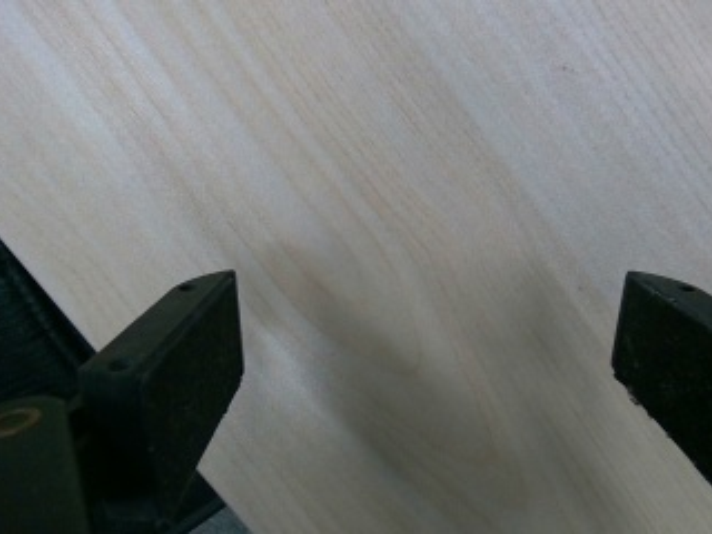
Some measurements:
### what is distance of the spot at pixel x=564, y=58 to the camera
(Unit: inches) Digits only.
4.3

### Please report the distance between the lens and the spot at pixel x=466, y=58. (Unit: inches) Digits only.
4.4

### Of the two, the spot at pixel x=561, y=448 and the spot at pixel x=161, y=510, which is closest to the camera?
spot at pixel x=161, y=510

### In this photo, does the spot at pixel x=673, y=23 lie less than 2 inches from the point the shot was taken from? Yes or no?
no

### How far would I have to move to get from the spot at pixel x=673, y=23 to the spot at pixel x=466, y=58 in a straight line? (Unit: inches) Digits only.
1.9

